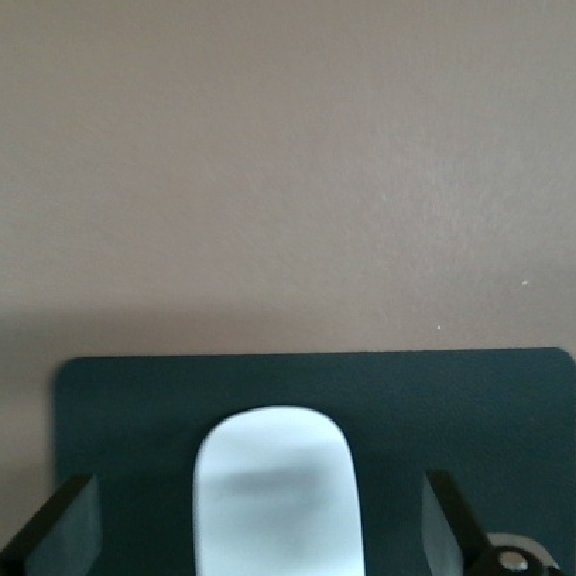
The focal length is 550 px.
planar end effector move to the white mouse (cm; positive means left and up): [-0.3, -2.3]
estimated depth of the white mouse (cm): 19.7
